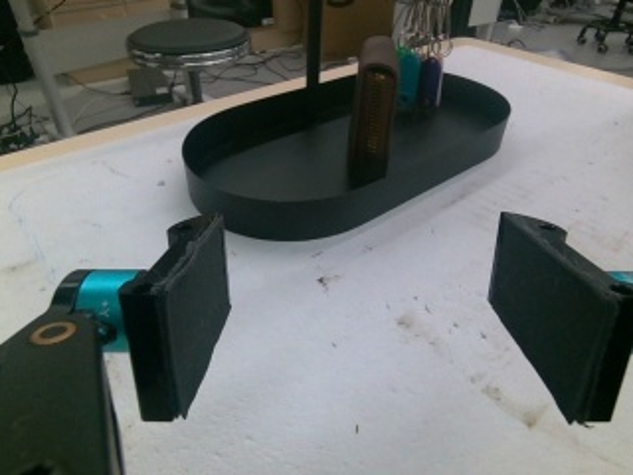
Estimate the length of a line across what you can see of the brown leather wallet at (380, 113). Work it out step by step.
Real size ≈ 2.5 cm
Edges: (355, 110), (395, 116)
Apparent size = √((395 - 355)² + (116 - 110)²) = 40 px
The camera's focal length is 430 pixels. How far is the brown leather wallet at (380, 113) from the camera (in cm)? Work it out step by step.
Distance from the camera = focal length · real size / apparent size = 430 · 2.5 / 40 = 26.9 cm
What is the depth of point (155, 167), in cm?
33.8
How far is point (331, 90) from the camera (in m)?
0.41
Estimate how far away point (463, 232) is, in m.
0.28
